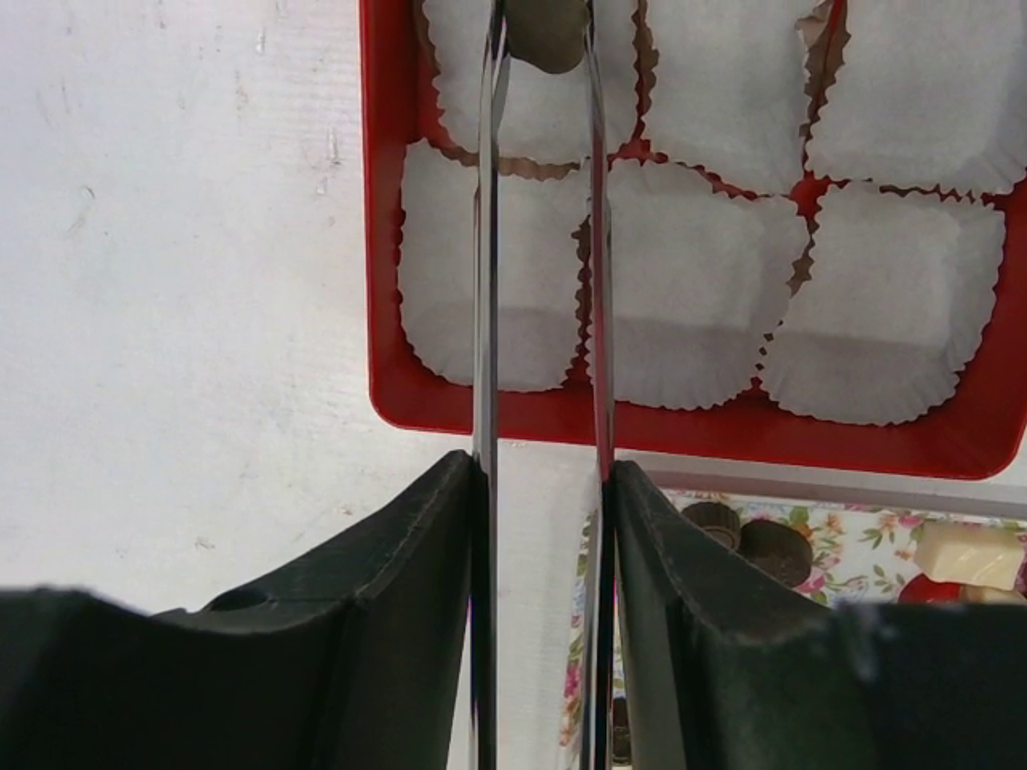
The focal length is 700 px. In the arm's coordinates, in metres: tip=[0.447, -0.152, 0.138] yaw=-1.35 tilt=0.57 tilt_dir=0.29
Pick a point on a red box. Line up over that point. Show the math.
Red box: at (955, 445)
Going straight down, the gripper lands at: (568, 351)
Error right in the picture ≈ 0.131 m
Error up in the picture ≈ -0.024 m
Picture right, in the arm's axes = (cos(yaw), sin(yaw)) = (cos(-1.35), sin(-1.35)) = (0.219, -0.976)
Picture up, in the arm's axes = (-sin(yaw), cos(yaw)) = (0.976, 0.219)
Move = error right × picture right + error up × picture up = 0.131 × (0.219, -0.976) + (-0.024) × (0.976, 0.219) = (0.005, -0.133) m
New position = tip + move = (0.447, -0.152) + (0.005, -0.133) = (0.452, -0.285) m
Distance to move = √(0.005² + (-0.133)²) = 0.133 m
Lined up before moving (within 0.02 m)? 0.133 ≥ 0.02, so no
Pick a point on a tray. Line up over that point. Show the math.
Tray: at (862, 536)
Going straight down, the gripper lands at: (568, 351)
Error right in the picture ≈ 0.122 m
Error up in the picture ≈ -0.082 m
Picture right, in the arm's axes = (cos(yaw), sin(yaw)) = (cos(-1.35), sin(-1.35)) = (0.219, -0.976)
Picture up, in the arm's axes = (-sin(yaw), cos(yaw)) = (0.976, 0.219)
Move = error right × picture right + error up × picture up = 0.122 × (0.219, -0.976) + (-0.082) × (0.976, 0.219) = (-0.053, -0.137) m
New position = tip + move = (0.447, -0.152) + (-0.053, -0.137) = (0.394, -0.289) m
Distance to move = √((-0.053)² + (-0.137)²) = 0.147 m
Lined up before moving (within 0.02 m)? 0.147 ≥ 0.02, so no
